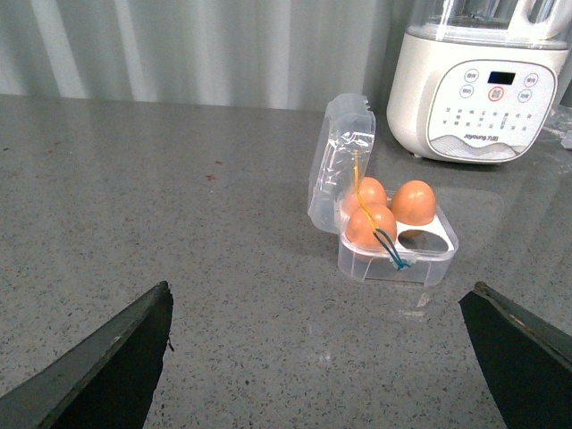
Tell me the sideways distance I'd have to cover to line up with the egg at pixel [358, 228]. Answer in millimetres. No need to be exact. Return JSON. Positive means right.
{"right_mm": 52}

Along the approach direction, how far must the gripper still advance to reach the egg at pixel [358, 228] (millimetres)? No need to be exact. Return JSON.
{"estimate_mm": 173}

